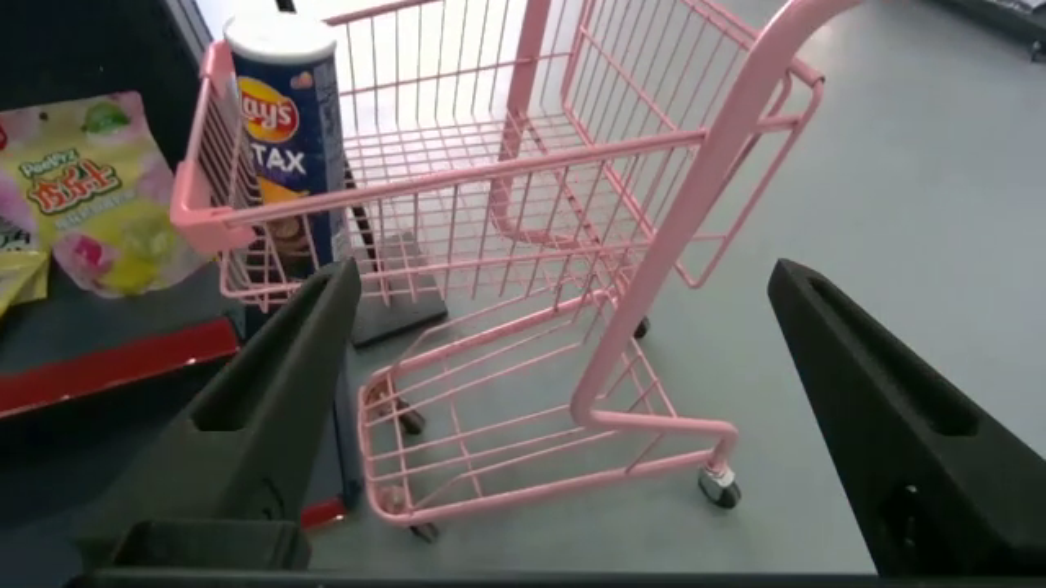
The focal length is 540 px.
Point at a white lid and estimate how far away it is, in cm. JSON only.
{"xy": [278, 38], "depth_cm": 34.3}
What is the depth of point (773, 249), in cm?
141.5
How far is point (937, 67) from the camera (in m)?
2.031
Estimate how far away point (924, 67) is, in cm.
203.3
